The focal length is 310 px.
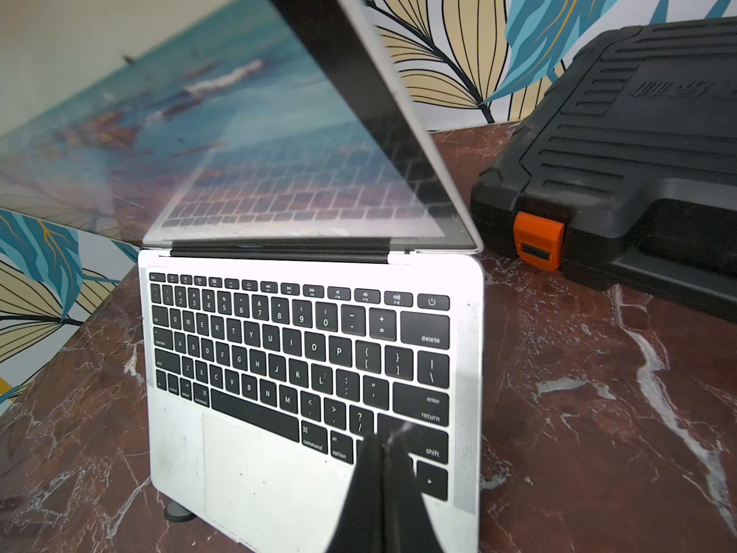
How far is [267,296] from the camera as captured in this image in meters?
0.217

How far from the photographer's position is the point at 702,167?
0.197m

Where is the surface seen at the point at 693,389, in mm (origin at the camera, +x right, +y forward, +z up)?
(217, 199, -70)

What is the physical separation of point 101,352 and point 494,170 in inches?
24.35

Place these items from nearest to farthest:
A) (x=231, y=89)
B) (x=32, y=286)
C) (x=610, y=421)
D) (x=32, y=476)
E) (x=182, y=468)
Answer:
(x=231, y=89) → (x=610, y=421) → (x=182, y=468) → (x=32, y=476) → (x=32, y=286)

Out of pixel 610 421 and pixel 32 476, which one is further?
pixel 32 476

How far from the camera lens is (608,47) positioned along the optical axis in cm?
31.1

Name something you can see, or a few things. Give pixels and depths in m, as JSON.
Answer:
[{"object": "keys", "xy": [300, 354], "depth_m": 0.205}]

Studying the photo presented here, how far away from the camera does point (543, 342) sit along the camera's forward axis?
25.3 centimetres

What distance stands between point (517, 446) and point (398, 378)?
0.403 ft

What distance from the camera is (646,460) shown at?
19.0cm

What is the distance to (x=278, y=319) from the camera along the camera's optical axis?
0.700ft

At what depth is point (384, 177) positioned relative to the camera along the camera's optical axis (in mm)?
101

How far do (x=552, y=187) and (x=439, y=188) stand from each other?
19.0 centimetres

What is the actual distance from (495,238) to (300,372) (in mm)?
205

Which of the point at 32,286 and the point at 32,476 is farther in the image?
the point at 32,286

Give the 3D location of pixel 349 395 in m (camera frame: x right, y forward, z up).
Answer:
(-0.011, 0.188, -0.066)

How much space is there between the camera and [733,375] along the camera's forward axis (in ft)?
0.638
